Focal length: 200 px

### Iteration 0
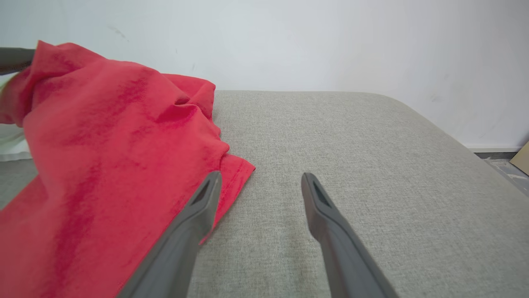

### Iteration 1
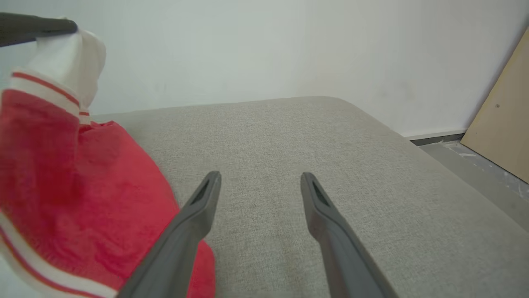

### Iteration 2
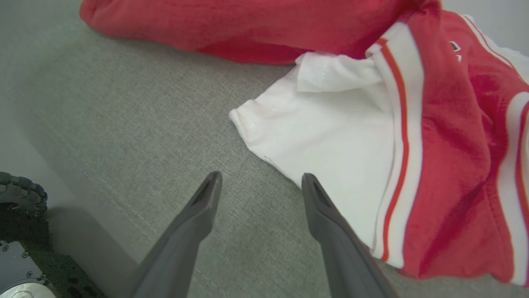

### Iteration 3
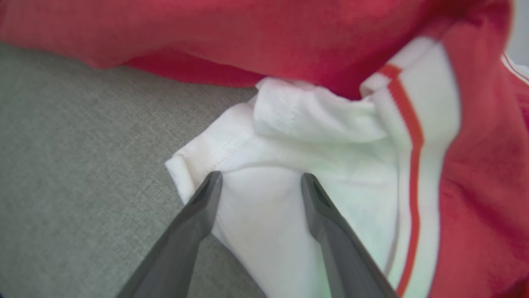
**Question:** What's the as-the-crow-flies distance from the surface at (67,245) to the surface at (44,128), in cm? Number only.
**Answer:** 5.9

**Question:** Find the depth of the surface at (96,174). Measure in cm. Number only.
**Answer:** 8.8

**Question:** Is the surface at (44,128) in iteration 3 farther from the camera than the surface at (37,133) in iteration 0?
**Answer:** No.

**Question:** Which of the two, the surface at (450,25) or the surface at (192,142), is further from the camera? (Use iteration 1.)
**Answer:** surface at (450,25)

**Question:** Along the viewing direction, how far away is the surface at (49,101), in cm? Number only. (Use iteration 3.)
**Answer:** 9.9

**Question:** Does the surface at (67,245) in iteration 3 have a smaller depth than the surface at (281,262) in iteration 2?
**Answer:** Yes.

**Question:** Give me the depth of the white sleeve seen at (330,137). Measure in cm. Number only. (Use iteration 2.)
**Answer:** 13.8

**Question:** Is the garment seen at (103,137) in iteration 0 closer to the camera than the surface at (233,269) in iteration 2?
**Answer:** No.

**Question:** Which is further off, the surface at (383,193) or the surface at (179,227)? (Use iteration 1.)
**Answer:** surface at (383,193)

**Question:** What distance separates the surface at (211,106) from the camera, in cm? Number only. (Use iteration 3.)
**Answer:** 9.7

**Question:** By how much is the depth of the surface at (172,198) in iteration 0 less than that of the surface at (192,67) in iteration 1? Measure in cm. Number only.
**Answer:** 38.6

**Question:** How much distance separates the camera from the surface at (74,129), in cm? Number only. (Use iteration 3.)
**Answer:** 9.4

